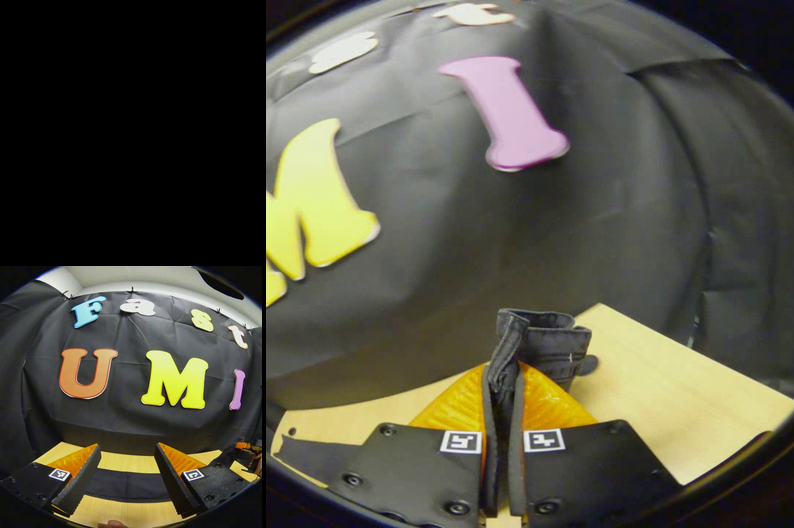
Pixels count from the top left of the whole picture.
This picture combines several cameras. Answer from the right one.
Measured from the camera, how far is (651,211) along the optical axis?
0.493m

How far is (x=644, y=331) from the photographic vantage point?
394 mm

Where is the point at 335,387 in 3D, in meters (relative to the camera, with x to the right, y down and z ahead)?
(-0.446, 0.334, 0.332)

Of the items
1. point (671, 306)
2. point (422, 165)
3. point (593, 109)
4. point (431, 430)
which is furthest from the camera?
point (671, 306)

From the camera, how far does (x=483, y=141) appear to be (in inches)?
13.09

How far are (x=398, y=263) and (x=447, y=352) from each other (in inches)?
9.09

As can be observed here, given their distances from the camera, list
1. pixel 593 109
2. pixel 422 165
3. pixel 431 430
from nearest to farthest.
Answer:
pixel 431 430
pixel 422 165
pixel 593 109

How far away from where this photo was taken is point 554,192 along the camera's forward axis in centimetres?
41.2

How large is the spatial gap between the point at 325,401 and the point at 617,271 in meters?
0.847

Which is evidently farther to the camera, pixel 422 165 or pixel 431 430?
pixel 422 165

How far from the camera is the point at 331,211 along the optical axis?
27.6cm

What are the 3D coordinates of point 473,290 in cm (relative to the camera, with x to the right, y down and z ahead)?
(-9.8, 5.1, 39.4)

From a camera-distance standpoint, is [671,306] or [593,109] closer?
[593,109]

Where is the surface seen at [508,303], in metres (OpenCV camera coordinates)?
(-0.040, 0.084, 0.437)

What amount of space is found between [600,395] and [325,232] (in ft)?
1.753

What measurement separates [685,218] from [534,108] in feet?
1.513

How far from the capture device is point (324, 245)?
28.0 centimetres

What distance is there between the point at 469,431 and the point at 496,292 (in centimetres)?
36.2

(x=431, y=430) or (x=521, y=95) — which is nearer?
(x=431, y=430)

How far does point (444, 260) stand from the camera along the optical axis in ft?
1.168

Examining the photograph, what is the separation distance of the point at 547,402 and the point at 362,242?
36.7 cm

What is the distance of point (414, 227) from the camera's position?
328 millimetres

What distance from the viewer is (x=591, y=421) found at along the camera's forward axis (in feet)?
0.234
